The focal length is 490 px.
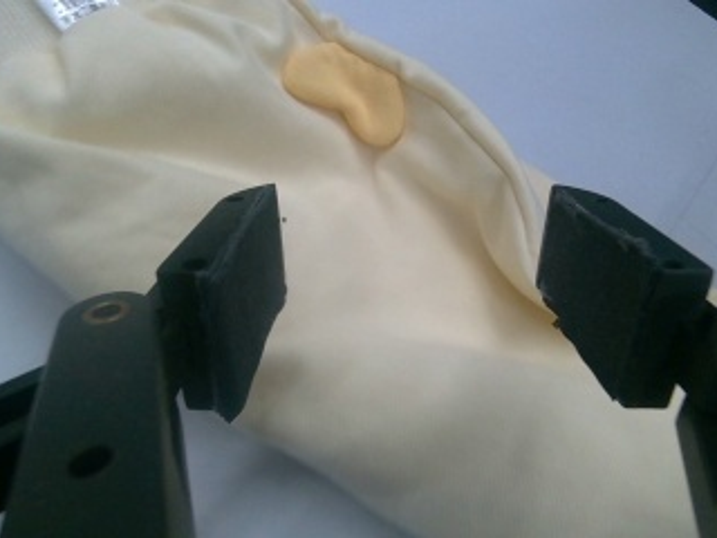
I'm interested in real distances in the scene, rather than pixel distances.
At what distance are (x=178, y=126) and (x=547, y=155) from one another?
178mm

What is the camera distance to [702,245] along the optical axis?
24.0 centimetres

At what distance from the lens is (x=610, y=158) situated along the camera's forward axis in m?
0.256

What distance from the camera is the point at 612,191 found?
0.243 metres

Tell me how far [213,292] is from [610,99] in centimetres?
28.7

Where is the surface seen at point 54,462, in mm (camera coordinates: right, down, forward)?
(-32, 21, 52)

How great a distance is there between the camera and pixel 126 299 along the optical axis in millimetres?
79

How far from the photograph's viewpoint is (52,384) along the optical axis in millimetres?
63

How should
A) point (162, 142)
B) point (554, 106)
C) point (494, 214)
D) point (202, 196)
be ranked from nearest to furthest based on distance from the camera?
point (202, 196) < point (162, 142) < point (494, 214) < point (554, 106)

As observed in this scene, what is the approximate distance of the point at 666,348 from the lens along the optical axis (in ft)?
0.263

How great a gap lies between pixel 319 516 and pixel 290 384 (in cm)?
4.1

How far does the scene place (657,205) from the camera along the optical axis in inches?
9.70

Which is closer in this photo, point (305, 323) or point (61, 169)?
point (61, 169)

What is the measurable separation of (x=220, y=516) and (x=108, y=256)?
77 millimetres

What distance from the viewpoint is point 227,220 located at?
0.093 meters

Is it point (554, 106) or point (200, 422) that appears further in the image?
point (554, 106)

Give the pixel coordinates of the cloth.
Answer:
(408,326)

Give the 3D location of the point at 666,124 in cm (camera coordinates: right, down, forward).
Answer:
(18.6, -8.7, 28.4)
